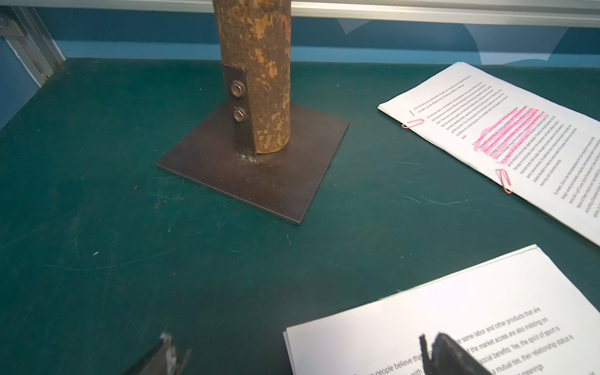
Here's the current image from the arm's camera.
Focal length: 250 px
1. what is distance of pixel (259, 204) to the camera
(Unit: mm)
approx. 204 millimeters
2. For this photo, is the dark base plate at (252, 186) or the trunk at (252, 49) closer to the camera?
the trunk
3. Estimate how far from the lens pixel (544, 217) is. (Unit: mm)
approx. 217 millimeters
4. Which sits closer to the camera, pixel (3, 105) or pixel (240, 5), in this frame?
pixel (240, 5)
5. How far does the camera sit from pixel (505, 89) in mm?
approx. 352 millimeters
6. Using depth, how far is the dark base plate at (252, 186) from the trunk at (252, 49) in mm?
approx. 96 millimeters
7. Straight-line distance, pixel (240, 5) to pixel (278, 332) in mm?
approx. 182 millimeters
